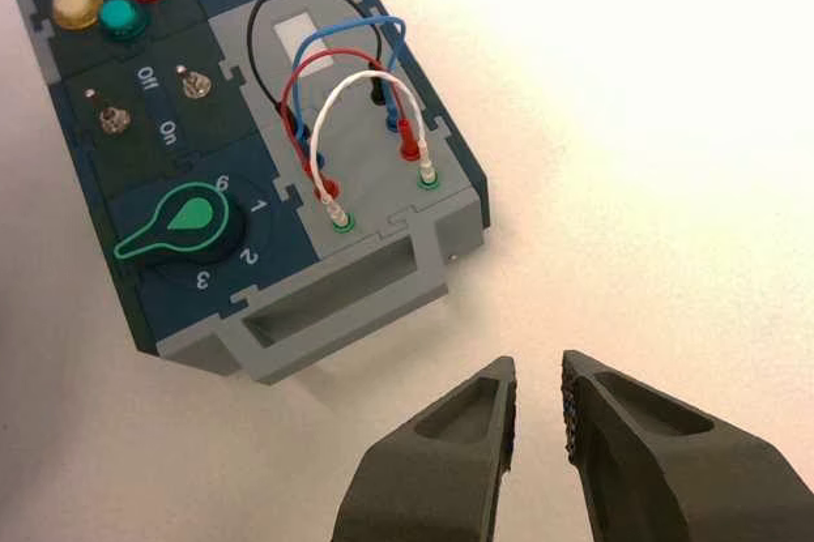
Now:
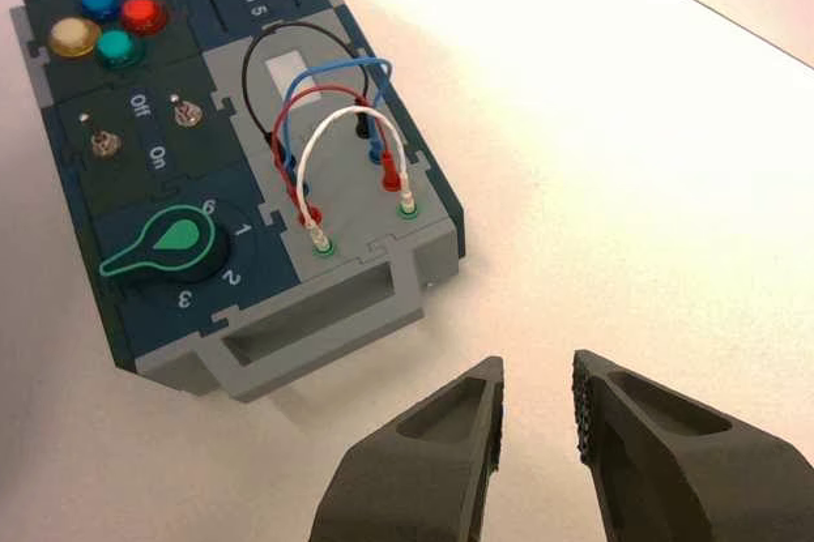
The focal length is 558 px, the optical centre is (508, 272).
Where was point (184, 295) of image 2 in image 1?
[202, 276]
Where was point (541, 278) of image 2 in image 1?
[570, 247]
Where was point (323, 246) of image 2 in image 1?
[341, 221]
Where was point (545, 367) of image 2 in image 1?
[576, 340]
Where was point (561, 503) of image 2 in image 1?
hidden
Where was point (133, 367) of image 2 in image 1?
[155, 350]
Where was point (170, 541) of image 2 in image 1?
[204, 519]
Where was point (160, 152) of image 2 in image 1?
[170, 127]
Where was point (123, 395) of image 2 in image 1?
[151, 375]
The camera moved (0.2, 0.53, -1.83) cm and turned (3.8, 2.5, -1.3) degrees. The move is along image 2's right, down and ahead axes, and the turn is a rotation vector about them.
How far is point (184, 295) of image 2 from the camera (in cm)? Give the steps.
In image 1: (202, 276)
Lens distortion: small
Without the rotation = (202, 276) rotated by (-3.8, -2.5, 1.3) degrees = (168, 306)
Shift in x = 168 - 184 = -16 px
Pixels from centre = 168 - 508 = -340 px
Depth = (focal length * move right - pixels from centre * move ahead) / shift = (558 * 0.2 - (-340) * (-1.83)) / (-16) = (111.6 - 622.2) / (-16) = -510.6 / (-16) = 31.9 cm
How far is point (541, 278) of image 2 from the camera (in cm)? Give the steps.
In image 1: (570, 247)
Lens distortion: small
Without the rotation = (570, 247) rotated by (-3.8, -2.5, 1.3) degrees = (546, 285)
Shift in y = 285 - 278 = 7 px, too small to triangulate
Depth ~ 43.2 cm
